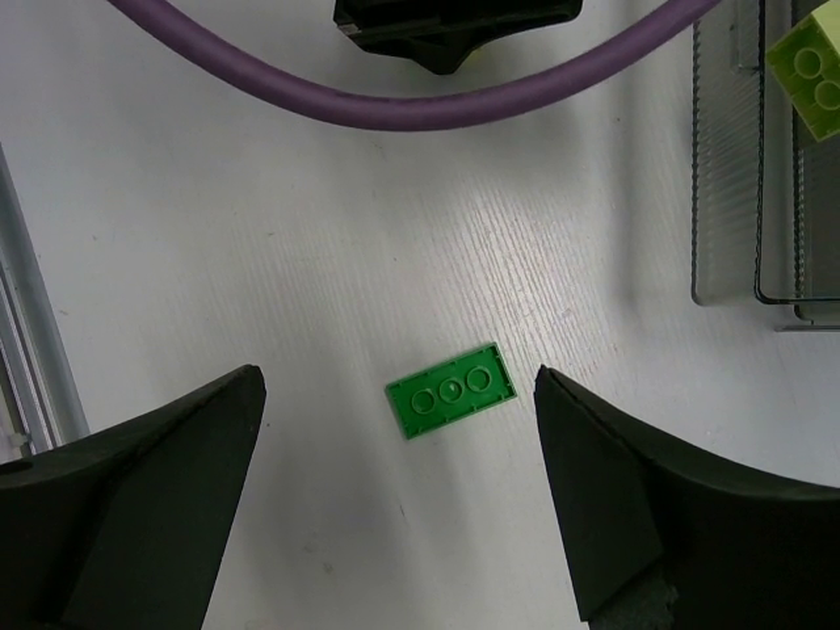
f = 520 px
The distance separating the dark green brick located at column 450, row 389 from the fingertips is 5.4in.
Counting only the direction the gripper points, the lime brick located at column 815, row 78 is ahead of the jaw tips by 5.2in.
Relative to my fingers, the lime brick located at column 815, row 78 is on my right.
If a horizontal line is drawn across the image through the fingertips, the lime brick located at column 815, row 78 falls above it.
